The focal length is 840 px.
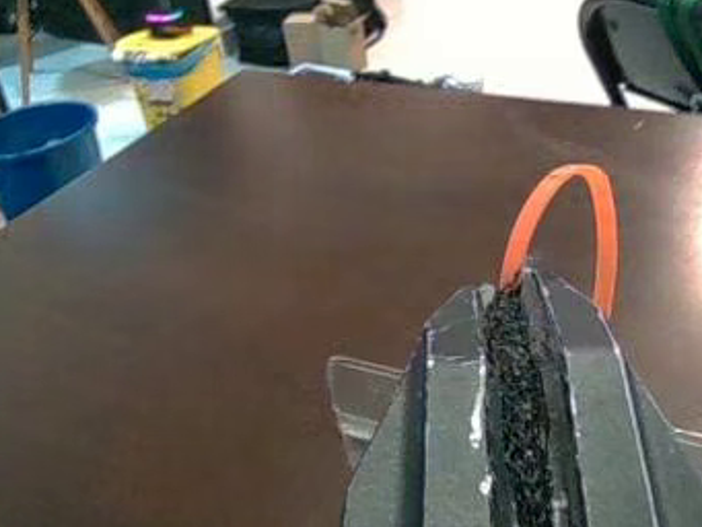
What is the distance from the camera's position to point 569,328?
0.090 meters

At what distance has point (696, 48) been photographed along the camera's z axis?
79.2cm

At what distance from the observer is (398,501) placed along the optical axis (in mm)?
75

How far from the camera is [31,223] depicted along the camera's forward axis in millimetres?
690

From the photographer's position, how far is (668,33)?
0.810 m

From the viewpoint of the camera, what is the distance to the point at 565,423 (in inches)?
3.09

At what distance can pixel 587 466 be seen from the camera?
73 millimetres

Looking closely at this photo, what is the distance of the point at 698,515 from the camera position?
0.071m

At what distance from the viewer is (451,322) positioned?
98mm
